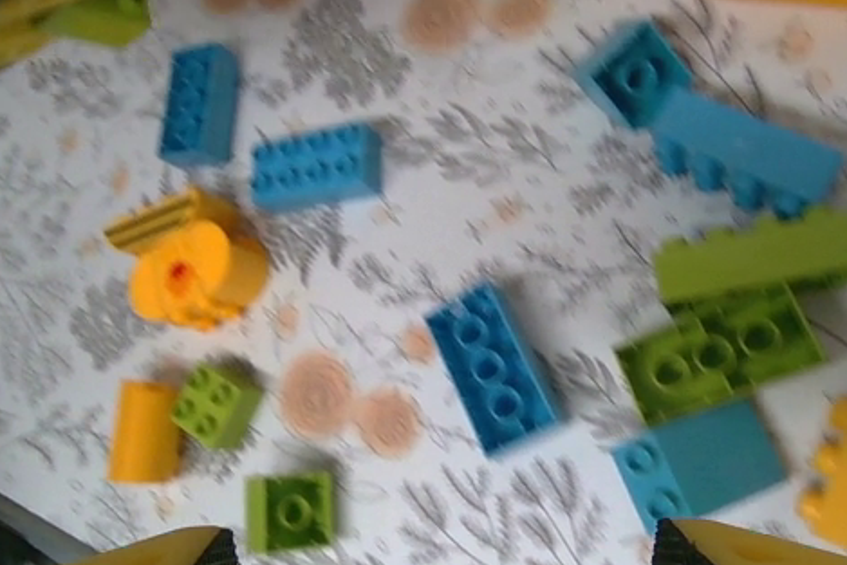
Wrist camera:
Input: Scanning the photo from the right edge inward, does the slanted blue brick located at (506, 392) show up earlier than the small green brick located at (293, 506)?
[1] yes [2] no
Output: 1
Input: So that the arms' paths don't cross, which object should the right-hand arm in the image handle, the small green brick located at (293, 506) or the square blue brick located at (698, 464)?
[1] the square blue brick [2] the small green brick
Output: 1
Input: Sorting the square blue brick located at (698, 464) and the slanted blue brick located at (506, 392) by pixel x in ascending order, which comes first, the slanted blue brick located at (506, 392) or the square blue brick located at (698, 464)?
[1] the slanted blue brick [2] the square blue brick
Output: 1
